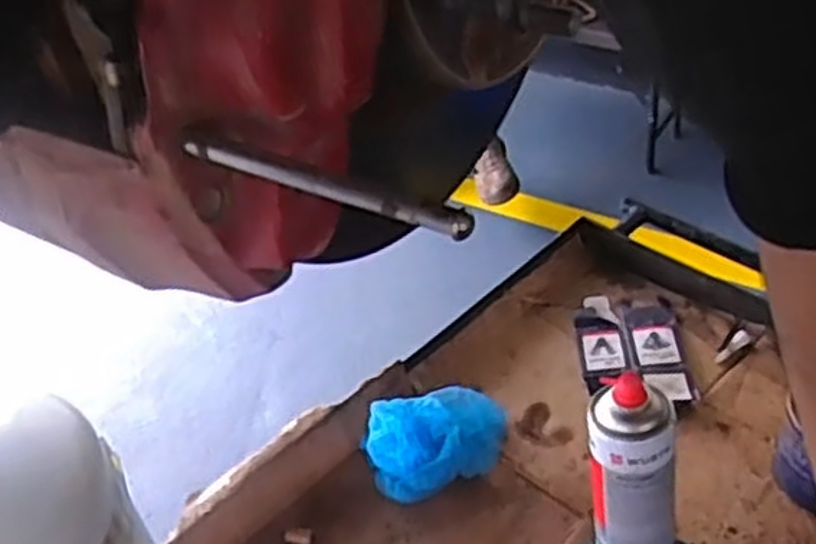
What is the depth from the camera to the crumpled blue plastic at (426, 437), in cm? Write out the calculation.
Edges: (362, 444), (504, 444)
Physical size parallel to the image plane ≈ 13.7 cm
Apparent size = 504 - 362 = 142 px
Focal length ≈ 950 px
Distance = focal length * physical size / apparent size = 950 * 13.7 / 142 = 91.7 cm
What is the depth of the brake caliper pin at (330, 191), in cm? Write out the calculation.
Edges: (186, 139), (474, 229)
Physical size parallel to the image plane ≈ 7.0 cm
Apparent size = sqrt((474 - 186)^2 + (229 - 139)^2) = 302 px
Distance = focal length * physical size / apparent size = 950 * 7.0 / 302 = 22.0 cm
